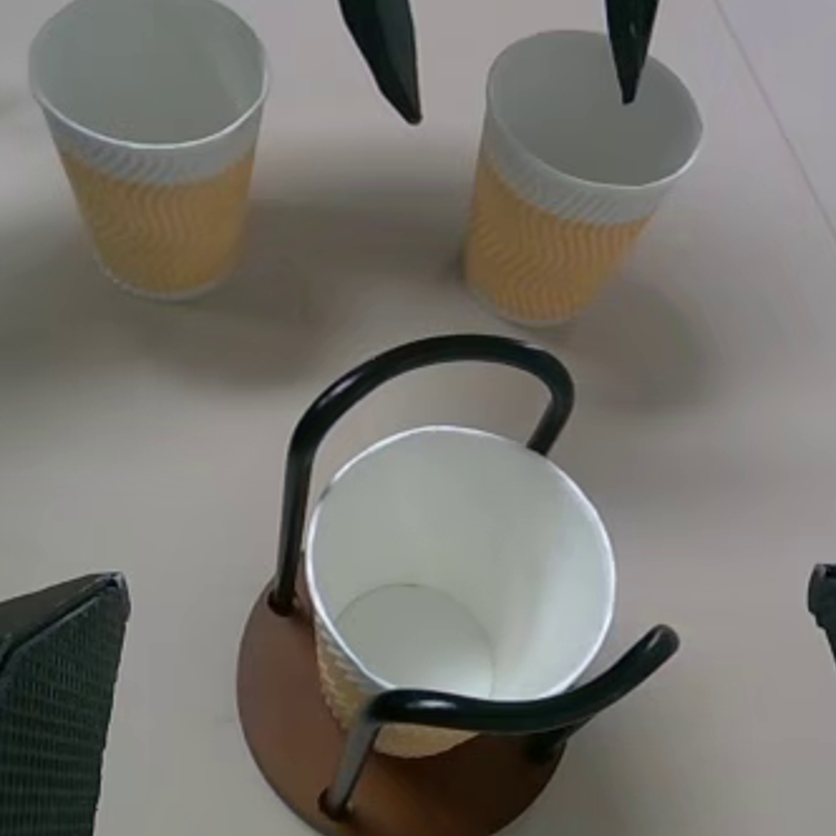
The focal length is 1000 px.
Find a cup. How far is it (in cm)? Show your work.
Location: (149, 76)
Opposite edges: (70, 173), (264, 97)
Size in the image = sqrt((264 - 70)^2 + (173 - 97)^2) = 208 px
Actual size: about 6.7 cm
Distance from the camera = focal length * actual size / size in the image = 1000 * 6.7 / 208 = 32.2 cm
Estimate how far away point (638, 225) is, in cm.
33.6
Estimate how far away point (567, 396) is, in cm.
24.0
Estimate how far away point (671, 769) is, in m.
0.320
